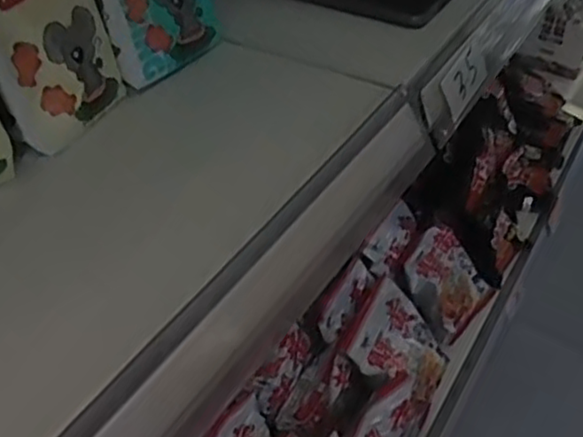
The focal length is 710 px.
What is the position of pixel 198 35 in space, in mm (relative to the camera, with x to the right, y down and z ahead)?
(-64, -125, 480)

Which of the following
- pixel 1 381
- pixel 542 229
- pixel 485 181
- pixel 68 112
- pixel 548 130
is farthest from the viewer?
pixel 548 130

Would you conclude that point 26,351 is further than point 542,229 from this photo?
No

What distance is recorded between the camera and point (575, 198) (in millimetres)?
1350

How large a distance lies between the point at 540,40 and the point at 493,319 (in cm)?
75.9

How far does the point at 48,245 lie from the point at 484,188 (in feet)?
2.54

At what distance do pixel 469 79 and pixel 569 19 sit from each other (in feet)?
3.76

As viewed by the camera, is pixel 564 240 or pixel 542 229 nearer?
pixel 542 229

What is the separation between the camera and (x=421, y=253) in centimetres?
93.1

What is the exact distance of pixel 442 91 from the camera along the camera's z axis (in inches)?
19.12

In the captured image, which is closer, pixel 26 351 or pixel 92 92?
pixel 26 351

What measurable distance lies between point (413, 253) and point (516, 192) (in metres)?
0.30

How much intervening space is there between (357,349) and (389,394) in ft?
0.23

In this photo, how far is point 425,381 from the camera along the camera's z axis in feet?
2.80

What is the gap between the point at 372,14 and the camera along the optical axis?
20.85 inches

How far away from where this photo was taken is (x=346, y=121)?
0.47 meters

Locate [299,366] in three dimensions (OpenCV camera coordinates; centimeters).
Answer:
(1.0, 16.5, 80.1)

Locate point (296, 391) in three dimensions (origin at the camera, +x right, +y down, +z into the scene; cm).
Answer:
(0.5, 18.8, 78.5)

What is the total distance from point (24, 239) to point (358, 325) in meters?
0.56

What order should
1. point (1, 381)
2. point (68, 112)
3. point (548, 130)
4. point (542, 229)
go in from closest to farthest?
point (1, 381) → point (68, 112) → point (542, 229) → point (548, 130)

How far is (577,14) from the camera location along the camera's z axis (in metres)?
1.55

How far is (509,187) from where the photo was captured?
3.661ft

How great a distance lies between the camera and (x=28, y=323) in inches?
14.39
